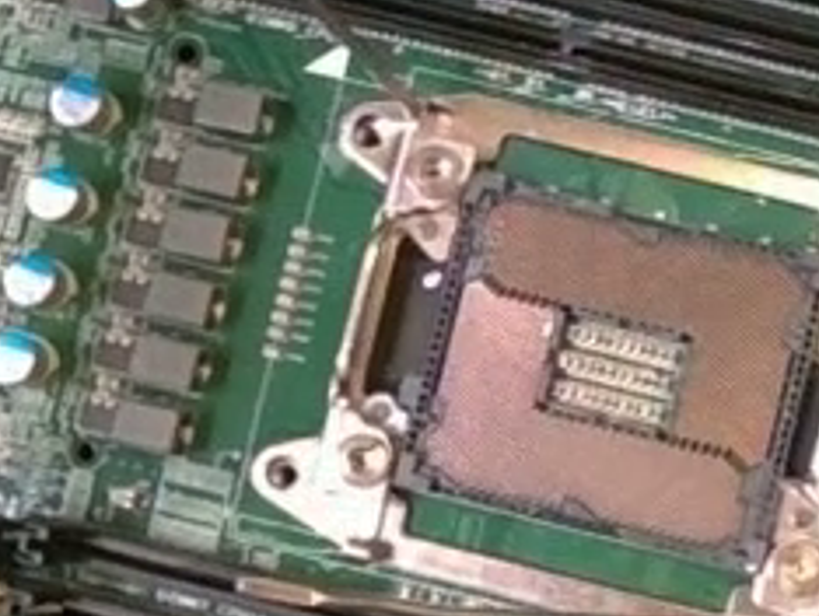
### Determine whether the square metal CPU socket is narrower than 0.1 meters. Return a boolean.
True

### From this vantage point, how far off is the motherboard? Tell me briefly.
The distance between the lens and the motherboard is 0.217 meters.

### What distance is the square metal CPU socket from the camera at? Tell me briefly.
The square metal CPU socket appears at a camera distance of 0.220 meters.

